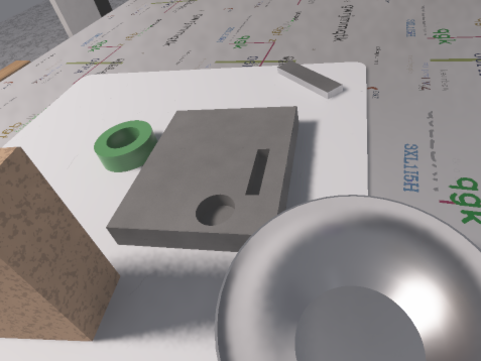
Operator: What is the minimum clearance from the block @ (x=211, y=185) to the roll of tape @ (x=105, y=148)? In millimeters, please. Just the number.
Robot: 13
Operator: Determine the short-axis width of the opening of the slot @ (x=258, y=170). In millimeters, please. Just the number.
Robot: 10
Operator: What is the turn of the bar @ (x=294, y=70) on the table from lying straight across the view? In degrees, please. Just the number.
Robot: 58
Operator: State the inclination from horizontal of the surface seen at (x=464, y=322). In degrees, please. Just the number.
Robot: 46
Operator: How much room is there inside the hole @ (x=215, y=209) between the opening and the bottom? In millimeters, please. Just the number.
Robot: 12
